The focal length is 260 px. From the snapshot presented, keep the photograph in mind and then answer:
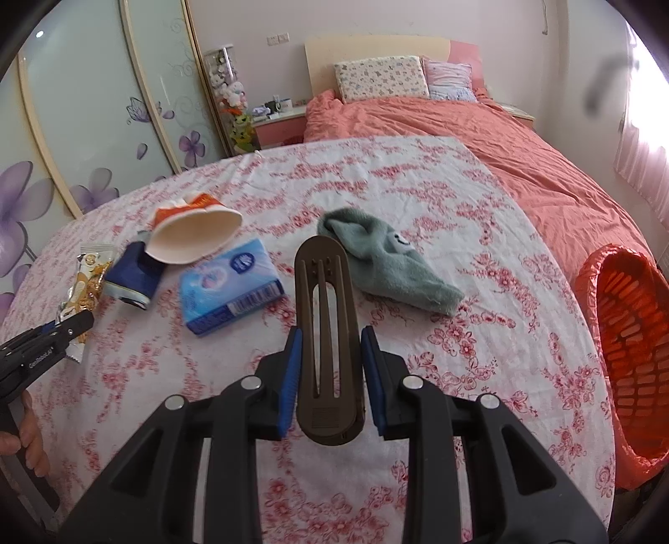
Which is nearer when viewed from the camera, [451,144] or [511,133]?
[451,144]

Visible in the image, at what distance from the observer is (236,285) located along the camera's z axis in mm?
163

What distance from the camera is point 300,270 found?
0.137 meters

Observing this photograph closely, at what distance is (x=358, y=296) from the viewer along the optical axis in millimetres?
168

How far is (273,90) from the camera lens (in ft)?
5.574

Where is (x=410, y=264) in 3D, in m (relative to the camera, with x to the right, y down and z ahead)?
(0.048, -0.006, 0.152)

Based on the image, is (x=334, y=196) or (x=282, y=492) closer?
(x=282, y=492)

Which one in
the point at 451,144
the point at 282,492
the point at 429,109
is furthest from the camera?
the point at 429,109

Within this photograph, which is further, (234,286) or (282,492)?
(234,286)

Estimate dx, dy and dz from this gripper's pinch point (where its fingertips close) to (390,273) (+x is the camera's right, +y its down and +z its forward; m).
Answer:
(0.033, -0.037, 0.020)

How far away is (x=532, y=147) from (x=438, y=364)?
4.694ft

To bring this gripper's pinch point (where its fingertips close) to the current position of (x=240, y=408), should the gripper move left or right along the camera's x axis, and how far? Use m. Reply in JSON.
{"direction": "left", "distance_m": 0.028}

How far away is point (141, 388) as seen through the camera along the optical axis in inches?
5.33

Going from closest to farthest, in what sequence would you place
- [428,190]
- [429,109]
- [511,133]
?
[428,190], [511,133], [429,109]

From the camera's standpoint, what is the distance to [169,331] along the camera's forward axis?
6.57 inches

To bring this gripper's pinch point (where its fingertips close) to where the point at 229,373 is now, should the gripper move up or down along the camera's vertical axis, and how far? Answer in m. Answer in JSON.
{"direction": "down", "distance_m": 0.025}

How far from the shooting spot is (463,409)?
6.8cm

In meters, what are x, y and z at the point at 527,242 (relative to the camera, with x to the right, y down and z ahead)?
(0.173, -0.028, 0.179)

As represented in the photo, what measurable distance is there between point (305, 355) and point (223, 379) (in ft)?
0.230

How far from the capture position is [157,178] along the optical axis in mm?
1208

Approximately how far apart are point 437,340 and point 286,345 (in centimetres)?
9.0

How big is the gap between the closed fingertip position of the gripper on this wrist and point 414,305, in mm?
55

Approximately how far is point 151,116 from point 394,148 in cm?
159.3

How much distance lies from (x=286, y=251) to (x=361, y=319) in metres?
0.087

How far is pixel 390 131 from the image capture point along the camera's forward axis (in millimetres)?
1035

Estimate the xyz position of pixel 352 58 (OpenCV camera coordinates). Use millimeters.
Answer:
(154, -1651, 1458)

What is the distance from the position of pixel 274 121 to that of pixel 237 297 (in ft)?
6.181
